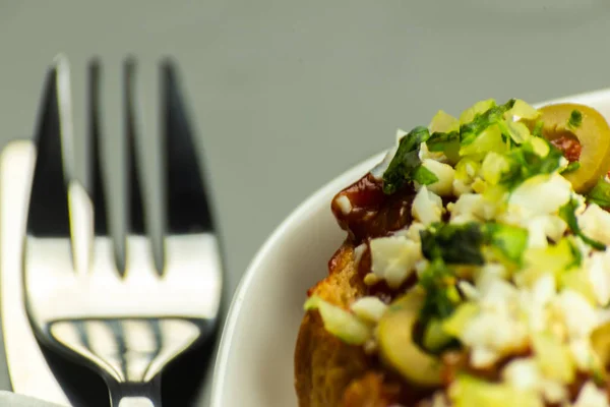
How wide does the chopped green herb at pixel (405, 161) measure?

0.3 in

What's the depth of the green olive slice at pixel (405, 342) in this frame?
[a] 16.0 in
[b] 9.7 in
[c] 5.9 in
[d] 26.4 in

c

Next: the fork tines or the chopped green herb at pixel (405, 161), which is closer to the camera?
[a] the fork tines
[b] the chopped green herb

b

